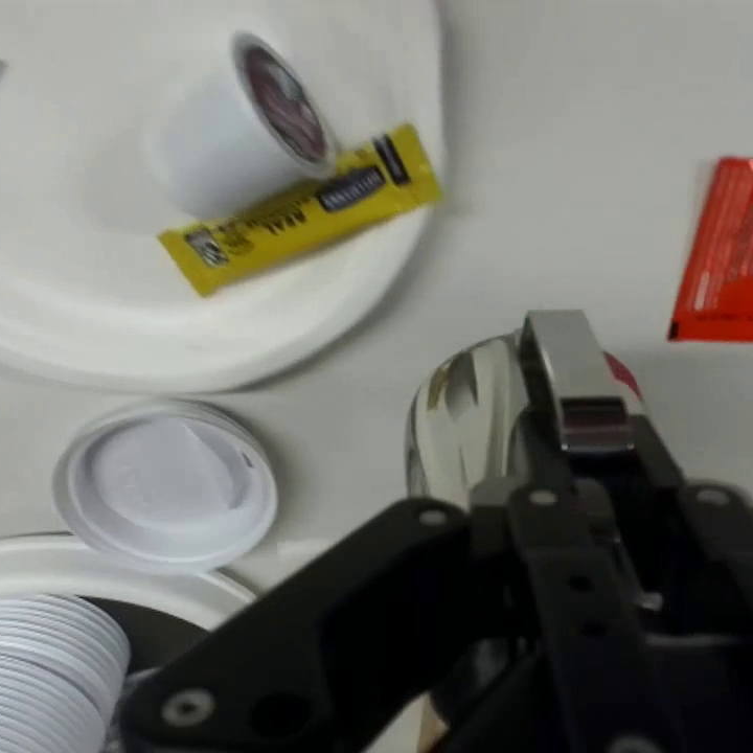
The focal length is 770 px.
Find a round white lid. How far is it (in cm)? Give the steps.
Pixel: (164, 482)
Endpoints: (52, 482), (278, 491)
Span in the image = sqrt((278 - 52)^2 + (491 - 482)^2) = 226 px
Actual span ≈ 9.6 cm
Depth = focal length * actual span / span in the image = 770 * 9.6 / 226 = 32.7 cm
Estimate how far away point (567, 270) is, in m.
0.33
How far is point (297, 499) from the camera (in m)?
0.37
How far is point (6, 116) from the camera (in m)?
0.27
